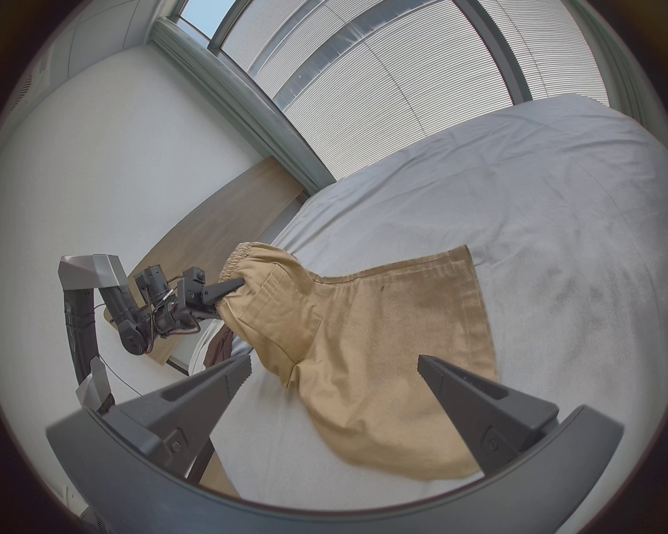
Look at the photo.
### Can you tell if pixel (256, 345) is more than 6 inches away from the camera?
Yes.

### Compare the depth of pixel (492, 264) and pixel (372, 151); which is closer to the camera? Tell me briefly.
Pretty sure it's pixel (492, 264).

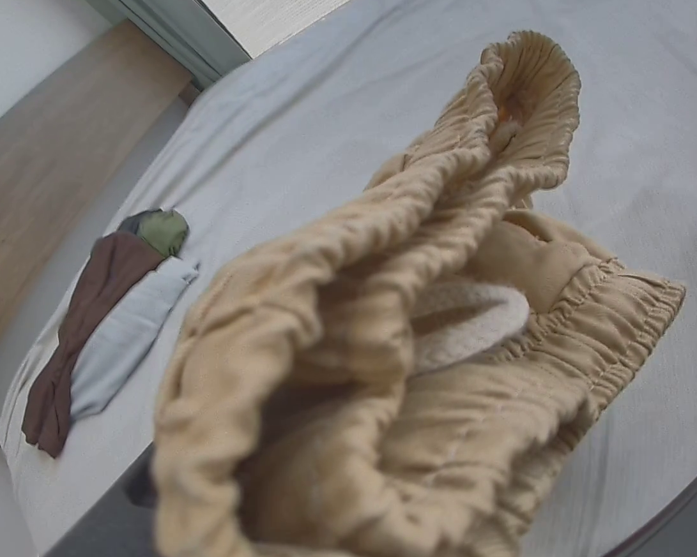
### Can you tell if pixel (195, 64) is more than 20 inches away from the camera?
Yes.

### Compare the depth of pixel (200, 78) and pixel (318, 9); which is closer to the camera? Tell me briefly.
Pretty sure it's pixel (318, 9).

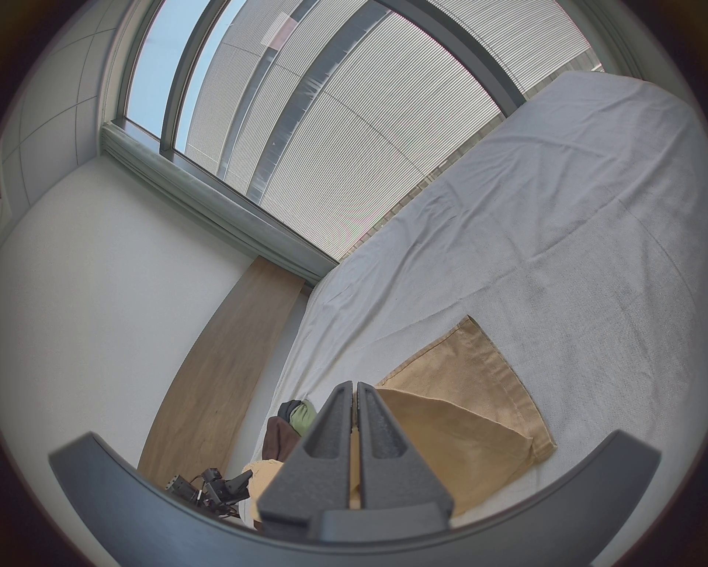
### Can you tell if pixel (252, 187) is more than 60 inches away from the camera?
No.

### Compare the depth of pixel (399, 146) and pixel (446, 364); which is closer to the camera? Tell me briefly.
Pretty sure it's pixel (446, 364).

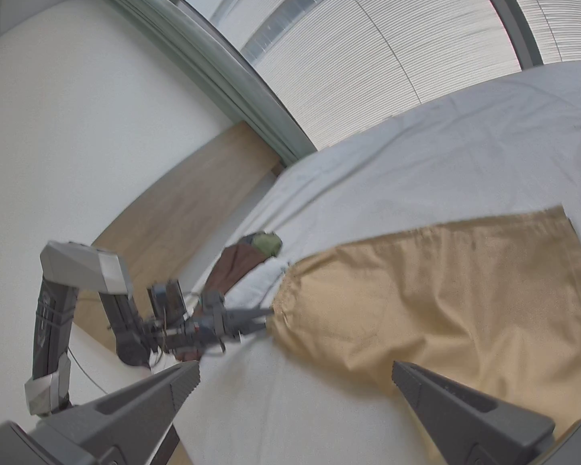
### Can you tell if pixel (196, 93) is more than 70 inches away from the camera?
No.

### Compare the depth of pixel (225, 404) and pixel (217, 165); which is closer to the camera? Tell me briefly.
Pretty sure it's pixel (225, 404).

